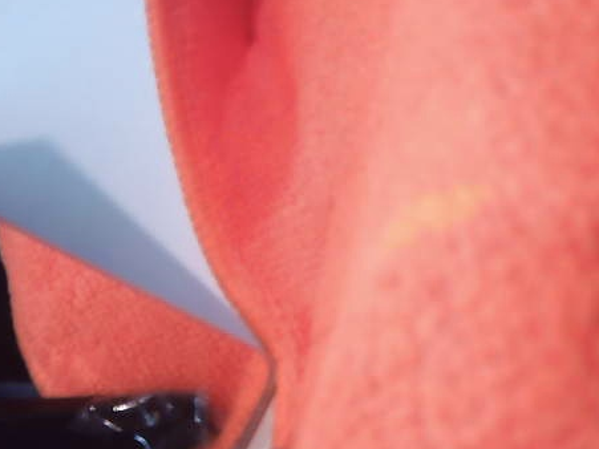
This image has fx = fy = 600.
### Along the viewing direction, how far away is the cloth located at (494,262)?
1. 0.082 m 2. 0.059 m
1.

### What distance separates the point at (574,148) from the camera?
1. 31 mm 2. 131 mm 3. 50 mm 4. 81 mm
4.

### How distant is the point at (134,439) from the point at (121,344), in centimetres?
2.4 cm.

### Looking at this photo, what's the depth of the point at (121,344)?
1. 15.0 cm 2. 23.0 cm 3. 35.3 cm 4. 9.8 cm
1.

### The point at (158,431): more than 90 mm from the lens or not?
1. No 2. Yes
2.

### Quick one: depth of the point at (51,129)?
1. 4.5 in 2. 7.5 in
2.

